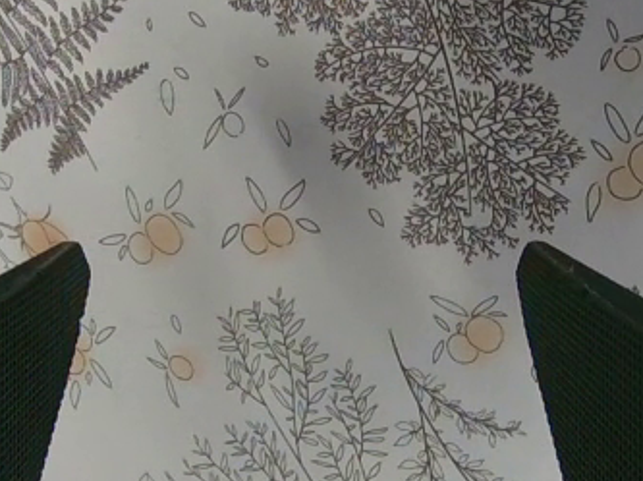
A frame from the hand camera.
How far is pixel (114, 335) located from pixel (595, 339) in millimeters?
167
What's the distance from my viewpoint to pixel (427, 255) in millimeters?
199
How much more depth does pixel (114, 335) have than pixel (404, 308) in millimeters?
36
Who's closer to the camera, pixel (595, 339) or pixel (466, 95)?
pixel (595, 339)
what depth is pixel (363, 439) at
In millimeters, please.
224
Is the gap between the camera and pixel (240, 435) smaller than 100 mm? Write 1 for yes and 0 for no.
0
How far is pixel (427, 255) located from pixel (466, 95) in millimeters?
43
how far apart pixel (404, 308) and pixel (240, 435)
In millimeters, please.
71
